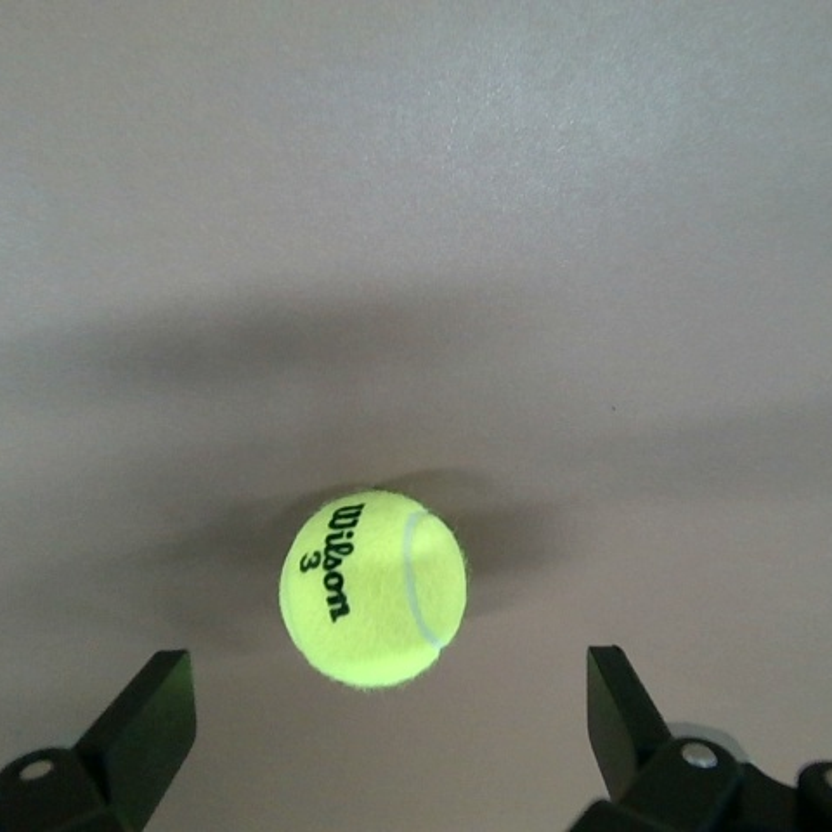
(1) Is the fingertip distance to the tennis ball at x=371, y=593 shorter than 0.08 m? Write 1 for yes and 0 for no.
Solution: 1
